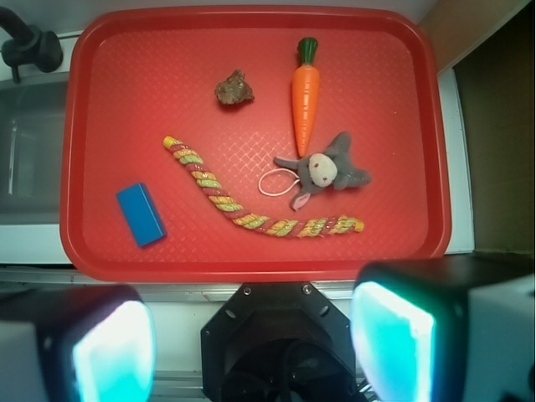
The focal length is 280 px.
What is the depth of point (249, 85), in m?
0.30
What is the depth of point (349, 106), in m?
0.30
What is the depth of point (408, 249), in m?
0.29
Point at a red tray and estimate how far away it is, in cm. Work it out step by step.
Position in the image: (251, 251)
Edge pixels: (64, 144), (444, 144)
Apparent size = 444 - 64 = 380 px
Real size ≈ 41.3 cm
Distance from the camera = focal length × real size / apparent size = 280 × 41.3 / 380 = 30.4 cm
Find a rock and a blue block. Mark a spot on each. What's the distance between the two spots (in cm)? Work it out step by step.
Rock: at (234, 88), depth ≈ 27.7 cm
Blue block: at (141, 214), depth ≈ 28.1 cm
Difference across the image ≈ 16.0 cm
Depth difference = 28.1 - 27.7 = 0.4 cm
Straight-line distance = √(difference across the image² + depth difference²) = √(16.0² + 0.4²) = 16.0 cm
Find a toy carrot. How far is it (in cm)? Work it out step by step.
Position in the image: (306, 92)
Edge pixels: (300, 157), (308, 38)
Apparent size = √((308 - 300)² + (157 - 38)²) = 119 px
Real size ≈ 12.7 cm
Distance from the camera = focal length × real size / apparent size = 280 × 12.7 / 119 = 29.9 cm
